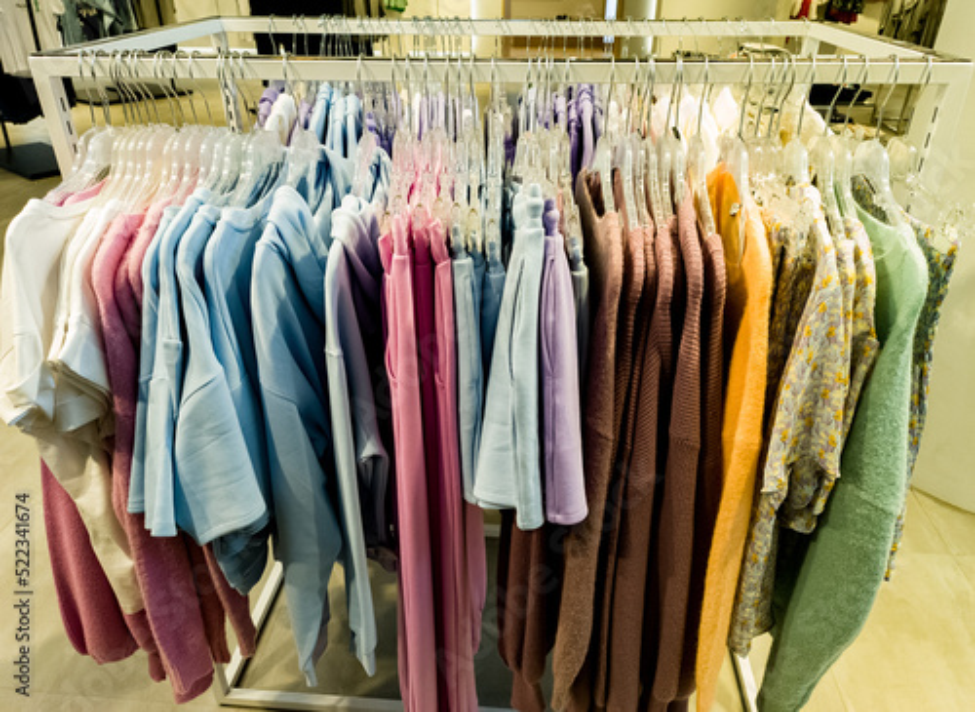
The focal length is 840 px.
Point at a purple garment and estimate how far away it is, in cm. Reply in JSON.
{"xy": [558, 383], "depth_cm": 97.4}
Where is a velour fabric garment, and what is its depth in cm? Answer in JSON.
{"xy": [299, 418], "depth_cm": 101.5}
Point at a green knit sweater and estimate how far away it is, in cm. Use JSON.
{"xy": [857, 496], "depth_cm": 101.8}
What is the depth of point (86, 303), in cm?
95.5
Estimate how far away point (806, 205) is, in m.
1.005
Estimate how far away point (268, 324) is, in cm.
96.1
